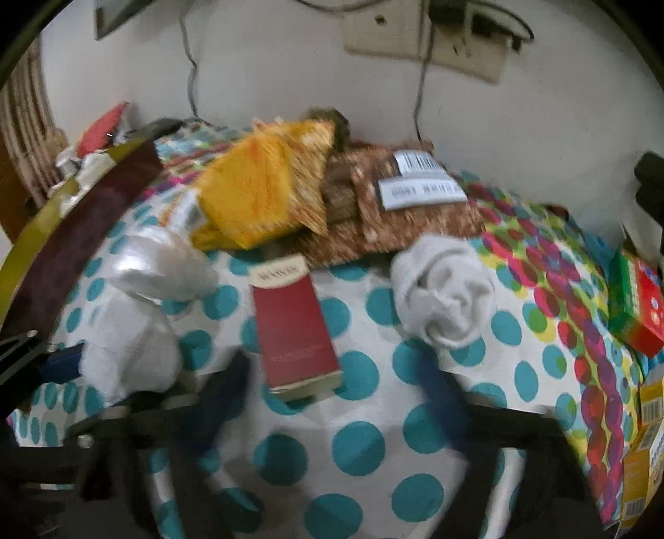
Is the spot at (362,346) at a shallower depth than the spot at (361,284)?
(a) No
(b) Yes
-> b
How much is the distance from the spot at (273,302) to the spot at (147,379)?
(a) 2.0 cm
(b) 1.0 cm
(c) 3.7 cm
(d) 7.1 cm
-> d
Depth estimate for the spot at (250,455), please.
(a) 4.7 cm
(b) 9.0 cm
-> b
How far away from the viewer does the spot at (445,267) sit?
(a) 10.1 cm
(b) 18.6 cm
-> a
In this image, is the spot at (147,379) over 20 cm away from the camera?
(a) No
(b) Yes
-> a
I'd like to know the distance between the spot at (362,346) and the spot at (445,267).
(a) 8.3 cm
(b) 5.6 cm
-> b
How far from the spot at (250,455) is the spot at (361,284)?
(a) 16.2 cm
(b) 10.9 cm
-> b
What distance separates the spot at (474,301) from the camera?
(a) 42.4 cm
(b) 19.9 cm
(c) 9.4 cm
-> c
